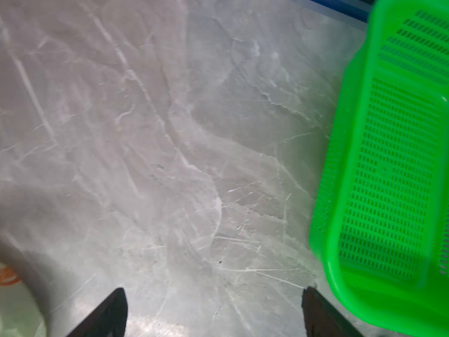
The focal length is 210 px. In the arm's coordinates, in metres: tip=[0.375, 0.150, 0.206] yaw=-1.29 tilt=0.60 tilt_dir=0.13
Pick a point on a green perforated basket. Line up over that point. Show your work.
Green perforated basket: at (413, 232)
Where the gripper would land: (199, 236)
Gap right in the image ≈ 0.331 m
Gap up in the image ≈ -0.002 m
Image right, in the arm's axes = (cos(yaw), sin(yaw)) = (cos(-1.29), sin(-1.29)) = (0.277, -0.961)
Image up, in the arm's axes = (-sin(yaw), cos(yaw)) = (0.961, 0.277)
Move = gap right · image right + gap up · image up = 0.331 · (0.277, -0.961) + (-0.002) · (0.961, 0.277) = (0.090, -0.319) m
New position = tip + move = (0.375, 0.150) + (0.090, -0.319) = (0.465, -0.169) m
Length of the move = √(0.090² + (-0.319)²) = 0.331 m
Already lined up (within 0.02 m)? 0.331 ≥ 0.02, so no
